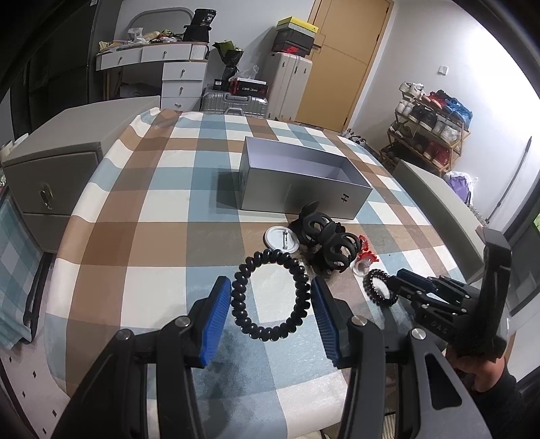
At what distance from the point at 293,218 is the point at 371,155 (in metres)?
0.516

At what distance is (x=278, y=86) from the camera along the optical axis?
137.7cm

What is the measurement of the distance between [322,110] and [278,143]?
230.2 centimetres

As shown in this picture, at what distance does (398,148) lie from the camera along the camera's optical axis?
152.2cm

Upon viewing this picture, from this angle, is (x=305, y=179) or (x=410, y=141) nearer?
(x=305, y=179)

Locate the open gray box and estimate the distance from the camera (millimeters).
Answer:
[303, 176], 244 millimeters

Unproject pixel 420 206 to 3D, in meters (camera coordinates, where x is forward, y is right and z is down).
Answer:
(0.490, 0.437, -0.072)

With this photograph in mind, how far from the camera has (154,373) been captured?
115 millimetres

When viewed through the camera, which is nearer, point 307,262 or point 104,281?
point 104,281

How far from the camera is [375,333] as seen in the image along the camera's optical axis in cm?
6.6

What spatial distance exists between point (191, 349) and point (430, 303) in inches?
8.47

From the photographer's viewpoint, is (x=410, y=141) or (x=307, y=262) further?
(x=410, y=141)

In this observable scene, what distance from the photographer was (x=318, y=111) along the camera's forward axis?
2116 millimetres

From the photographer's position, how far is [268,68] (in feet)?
4.725

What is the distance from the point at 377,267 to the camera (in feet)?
0.844

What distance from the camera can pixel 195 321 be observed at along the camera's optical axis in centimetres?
7.5

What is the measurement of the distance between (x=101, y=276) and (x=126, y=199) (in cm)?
11.9

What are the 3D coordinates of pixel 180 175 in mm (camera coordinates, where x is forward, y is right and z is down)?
(292, -139, -86)

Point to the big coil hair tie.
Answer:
(270,297)
